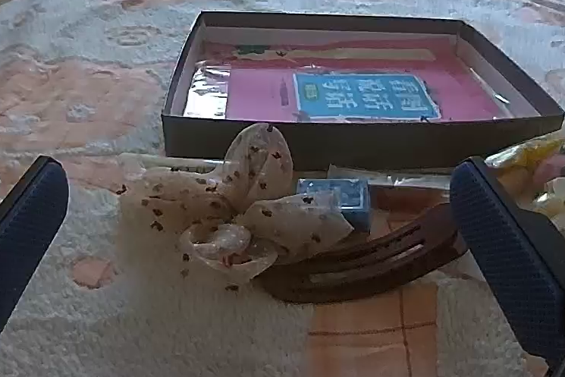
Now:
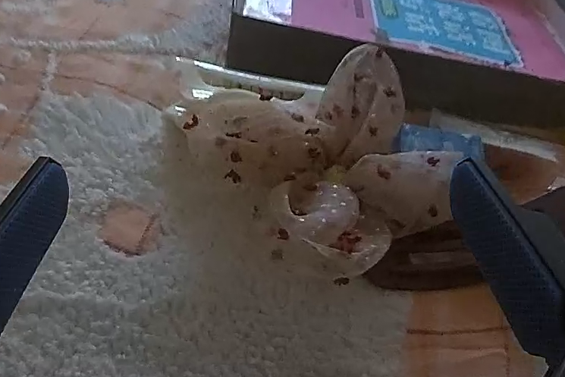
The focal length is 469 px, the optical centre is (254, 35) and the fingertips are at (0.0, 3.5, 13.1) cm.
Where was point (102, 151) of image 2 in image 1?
[72, 223]
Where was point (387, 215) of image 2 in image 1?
[277, 244]
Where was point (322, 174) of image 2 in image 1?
[228, 221]
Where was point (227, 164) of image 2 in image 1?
[151, 218]
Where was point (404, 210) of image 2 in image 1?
[290, 239]
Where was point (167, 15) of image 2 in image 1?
[124, 125]
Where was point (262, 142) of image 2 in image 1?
[175, 200]
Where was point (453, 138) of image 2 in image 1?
[341, 184]
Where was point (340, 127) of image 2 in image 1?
[238, 185]
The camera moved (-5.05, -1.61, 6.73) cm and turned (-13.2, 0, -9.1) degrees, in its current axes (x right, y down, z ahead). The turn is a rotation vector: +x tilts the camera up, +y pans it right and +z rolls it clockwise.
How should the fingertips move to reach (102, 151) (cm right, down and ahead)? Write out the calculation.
Same point in image 1: (72, 223)
Lens distortion: too large to triangulate
Depth by eye: about 18.6 cm
Right of the camera: about -6.4 cm
Down from the camera: about 4.9 cm
Offset = (right, down, depth) - fingertips = (-6.4, 4.9, 18.6) - (0.0, 3.5, 13.1) = (-6.4, 1.4, 5.5) cm
Between the fingers? no
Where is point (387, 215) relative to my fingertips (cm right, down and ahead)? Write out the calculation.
Same point in image 1: (277, 244)
Lens distortion: too large to triangulate
Depth by eye: about 15.8 cm
Right of the camera: about 4.9 cm
Down from the camera: about 6.6 cm
Offset = (right, down, depth) - fingertips = (4.9, 6.6, 15.8) - (0.0, 3.5, 13.1) = (4.9, 3.1, 2.7) cm
Between the fingers? no
